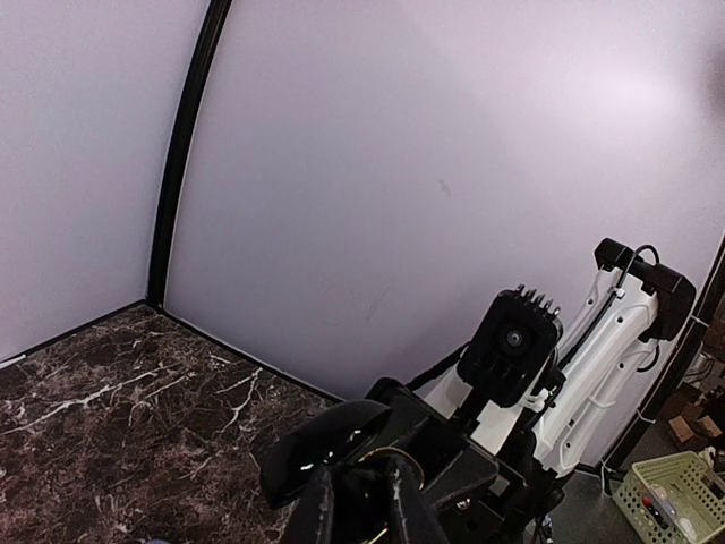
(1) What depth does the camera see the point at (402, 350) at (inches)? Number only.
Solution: 26.5
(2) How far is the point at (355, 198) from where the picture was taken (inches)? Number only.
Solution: 24.9
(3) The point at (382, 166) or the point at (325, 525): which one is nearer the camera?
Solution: point at (325, 525)
